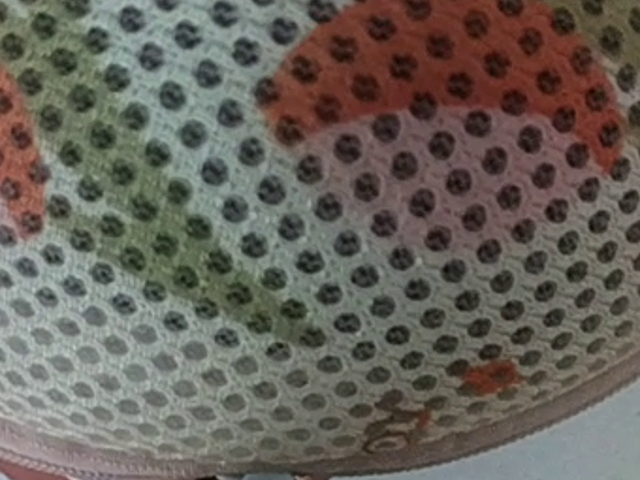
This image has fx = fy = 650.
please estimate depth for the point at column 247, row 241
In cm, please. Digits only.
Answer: 7
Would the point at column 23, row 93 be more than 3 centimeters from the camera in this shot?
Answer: Yep.
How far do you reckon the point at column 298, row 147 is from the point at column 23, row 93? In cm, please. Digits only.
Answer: 3
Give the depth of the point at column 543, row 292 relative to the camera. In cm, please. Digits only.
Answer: 7
